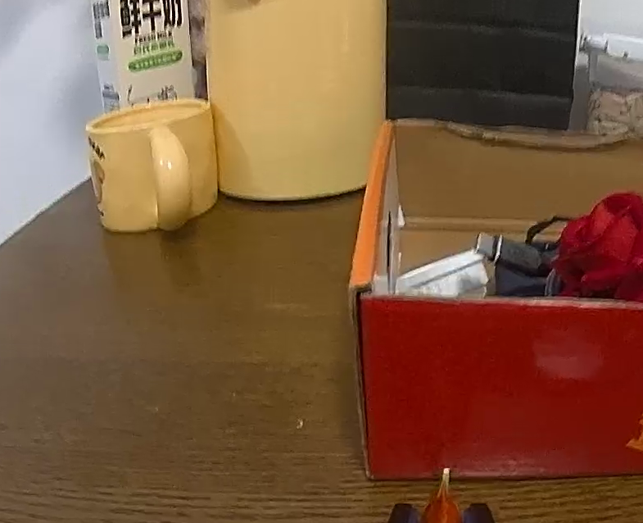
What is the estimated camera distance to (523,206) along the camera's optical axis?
0.370 metres

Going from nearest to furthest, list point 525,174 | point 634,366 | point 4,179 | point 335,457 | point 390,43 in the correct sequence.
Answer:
1. point 634,366
2. point 335,457
3. point 525,174
4. point 390,43
5. point 4,179

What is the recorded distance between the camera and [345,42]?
41.8cm

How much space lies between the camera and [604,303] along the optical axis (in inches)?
5.87

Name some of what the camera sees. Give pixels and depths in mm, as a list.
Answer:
- brown wooden bench (119, 395): 251 mm
- open red cardboard box (611, 387): 160 mm

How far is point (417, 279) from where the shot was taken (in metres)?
0.262

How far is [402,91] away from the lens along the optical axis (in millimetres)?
546

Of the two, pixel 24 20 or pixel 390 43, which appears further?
pixel 24 20

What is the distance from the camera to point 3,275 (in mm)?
387

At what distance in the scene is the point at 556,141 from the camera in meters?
0.348

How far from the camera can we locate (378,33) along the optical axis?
1.453 feet

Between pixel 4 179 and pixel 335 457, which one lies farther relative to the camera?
pixel 4 179

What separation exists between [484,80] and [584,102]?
11.0cm

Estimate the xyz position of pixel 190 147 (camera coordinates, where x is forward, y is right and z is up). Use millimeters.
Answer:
(416, -92, 80)

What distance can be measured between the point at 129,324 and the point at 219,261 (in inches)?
3.03

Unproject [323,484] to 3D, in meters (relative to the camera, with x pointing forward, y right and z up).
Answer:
(0.194, -0.001, -0.073)

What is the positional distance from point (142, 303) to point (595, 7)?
544 mm

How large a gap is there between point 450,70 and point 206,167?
0.239 meters
